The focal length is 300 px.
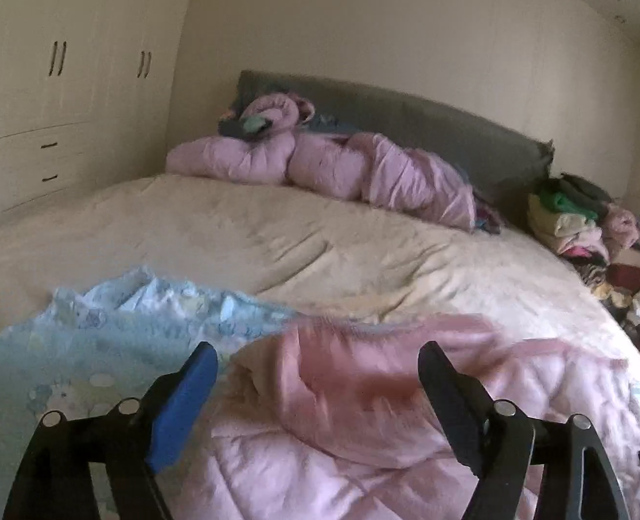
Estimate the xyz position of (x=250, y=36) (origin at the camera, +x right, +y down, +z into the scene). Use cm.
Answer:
(-49.8, -164.4, 170.4)

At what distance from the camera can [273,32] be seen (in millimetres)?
1669

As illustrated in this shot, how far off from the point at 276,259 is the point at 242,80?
1658 millimetres

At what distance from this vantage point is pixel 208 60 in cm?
183.3

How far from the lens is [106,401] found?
0.22 metres

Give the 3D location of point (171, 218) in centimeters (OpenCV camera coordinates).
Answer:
(-39.0, -11.1, 71.6)

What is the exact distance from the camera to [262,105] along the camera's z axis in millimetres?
1265

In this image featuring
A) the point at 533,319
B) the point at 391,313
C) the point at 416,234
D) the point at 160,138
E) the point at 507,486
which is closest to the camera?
the point at 507,486

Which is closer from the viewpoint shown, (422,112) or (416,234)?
(416,234)

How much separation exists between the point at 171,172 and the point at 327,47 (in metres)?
1.35

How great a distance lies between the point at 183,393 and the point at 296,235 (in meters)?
0.68

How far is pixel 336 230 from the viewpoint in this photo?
83.7 centimetres

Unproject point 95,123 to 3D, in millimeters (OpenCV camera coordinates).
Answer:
(-1468, -914, 1407)

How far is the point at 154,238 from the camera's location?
1.949 ft

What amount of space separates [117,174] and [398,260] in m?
2.09

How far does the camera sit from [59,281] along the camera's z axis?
1.218 ft

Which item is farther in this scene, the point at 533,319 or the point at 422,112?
the point at 422,112

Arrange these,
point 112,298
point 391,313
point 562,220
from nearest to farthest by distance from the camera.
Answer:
point 112,298, point 391,313, point 562,220

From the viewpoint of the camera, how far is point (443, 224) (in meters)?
1.10

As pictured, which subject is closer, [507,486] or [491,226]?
[507,486]

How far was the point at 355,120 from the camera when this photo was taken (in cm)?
164.1

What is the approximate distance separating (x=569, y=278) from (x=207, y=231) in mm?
1302

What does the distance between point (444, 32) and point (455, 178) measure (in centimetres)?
131.1
